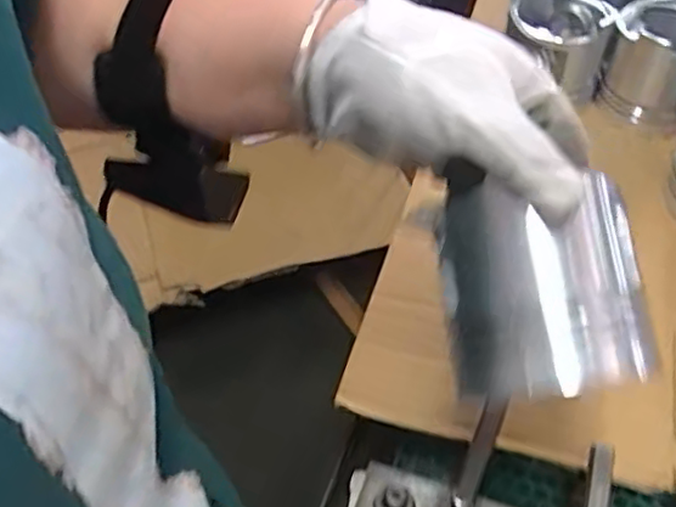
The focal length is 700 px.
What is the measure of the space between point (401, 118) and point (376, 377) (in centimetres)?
20.6

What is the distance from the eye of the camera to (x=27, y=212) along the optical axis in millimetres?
162

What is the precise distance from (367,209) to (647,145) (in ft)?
2.704

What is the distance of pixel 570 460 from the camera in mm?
386

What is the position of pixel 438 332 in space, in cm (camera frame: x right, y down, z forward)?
(6.4, 5.0, 43.8)

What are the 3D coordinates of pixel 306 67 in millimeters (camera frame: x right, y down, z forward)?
(-11, -74, 280)

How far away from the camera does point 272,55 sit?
0.979ft

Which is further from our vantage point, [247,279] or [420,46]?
[247,279]

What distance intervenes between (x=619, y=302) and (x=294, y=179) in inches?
45.35

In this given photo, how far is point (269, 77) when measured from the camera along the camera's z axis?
0.983 feet

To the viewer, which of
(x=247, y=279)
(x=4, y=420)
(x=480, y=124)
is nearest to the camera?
(x=4, y=420)

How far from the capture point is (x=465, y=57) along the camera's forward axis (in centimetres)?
24.6

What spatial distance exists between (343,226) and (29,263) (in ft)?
4.029

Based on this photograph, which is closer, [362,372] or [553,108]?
[553,108]

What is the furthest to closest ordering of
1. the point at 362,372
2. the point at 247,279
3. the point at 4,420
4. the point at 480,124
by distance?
the point at 247,279 > the point at 362,372 > the point at 480,124 > the point at 4,420

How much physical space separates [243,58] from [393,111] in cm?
8.5

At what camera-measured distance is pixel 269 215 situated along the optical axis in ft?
4.615

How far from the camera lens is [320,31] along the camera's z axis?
0.886 ft

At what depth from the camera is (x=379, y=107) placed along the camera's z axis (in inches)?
10.17

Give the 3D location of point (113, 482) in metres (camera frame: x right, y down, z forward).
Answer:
(-0.057, 0.060, 0.194)

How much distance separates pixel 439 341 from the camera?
0.432 metres

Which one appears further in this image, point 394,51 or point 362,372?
point 362,372
